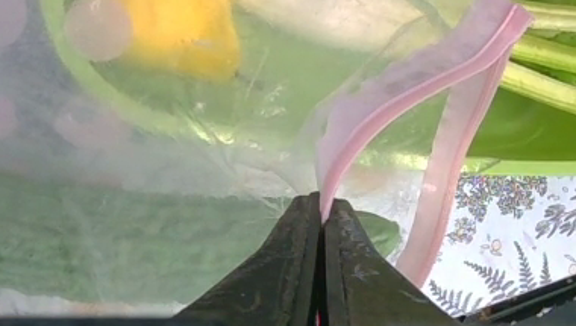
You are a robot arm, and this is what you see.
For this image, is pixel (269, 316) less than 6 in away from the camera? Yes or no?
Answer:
yes
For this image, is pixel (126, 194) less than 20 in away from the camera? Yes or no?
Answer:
yes
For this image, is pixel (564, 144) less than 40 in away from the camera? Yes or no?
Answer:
yes
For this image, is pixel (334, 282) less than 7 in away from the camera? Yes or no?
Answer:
yes
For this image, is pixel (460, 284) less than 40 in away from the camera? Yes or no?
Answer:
yes
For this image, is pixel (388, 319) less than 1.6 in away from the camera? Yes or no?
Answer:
no
